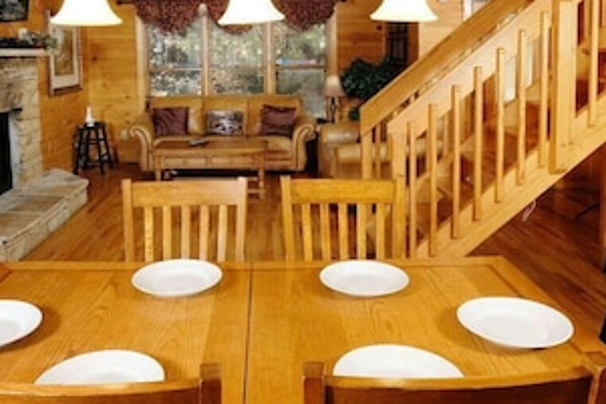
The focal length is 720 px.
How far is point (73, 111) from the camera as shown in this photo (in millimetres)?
7938

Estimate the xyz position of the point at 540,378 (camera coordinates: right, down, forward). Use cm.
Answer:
(30, 22, 96)

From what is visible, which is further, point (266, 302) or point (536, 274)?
point (536, 274)

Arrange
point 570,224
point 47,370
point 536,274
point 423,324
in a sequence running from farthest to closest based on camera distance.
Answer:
point 570,224, point 536,274, point 423,324, point 47,370

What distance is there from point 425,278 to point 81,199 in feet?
15.7

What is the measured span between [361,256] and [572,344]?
838 millimetres

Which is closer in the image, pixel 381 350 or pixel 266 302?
pixel 381 350

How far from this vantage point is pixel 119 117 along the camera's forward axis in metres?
8.76

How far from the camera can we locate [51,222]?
5.41 meters

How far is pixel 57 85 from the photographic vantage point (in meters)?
7.27

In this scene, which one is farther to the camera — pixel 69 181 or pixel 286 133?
pixel 286 133

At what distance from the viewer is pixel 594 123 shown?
11.9ft

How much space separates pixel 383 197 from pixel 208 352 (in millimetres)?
1065

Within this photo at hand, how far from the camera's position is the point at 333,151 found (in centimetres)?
624

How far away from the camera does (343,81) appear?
843cm

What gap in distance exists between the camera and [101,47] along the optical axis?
8571 mm

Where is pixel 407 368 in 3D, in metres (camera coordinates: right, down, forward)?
(0.20, 0.32, 1.44)

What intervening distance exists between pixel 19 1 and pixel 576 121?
4.14 meters

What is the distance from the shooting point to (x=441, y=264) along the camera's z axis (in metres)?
2.24

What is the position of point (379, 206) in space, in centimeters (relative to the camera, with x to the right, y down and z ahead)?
(25, 1, 249)

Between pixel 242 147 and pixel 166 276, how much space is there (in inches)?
211

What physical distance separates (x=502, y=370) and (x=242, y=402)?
1.77 feet

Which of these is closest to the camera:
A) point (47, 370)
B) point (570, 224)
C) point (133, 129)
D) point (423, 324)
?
point (47, 370)
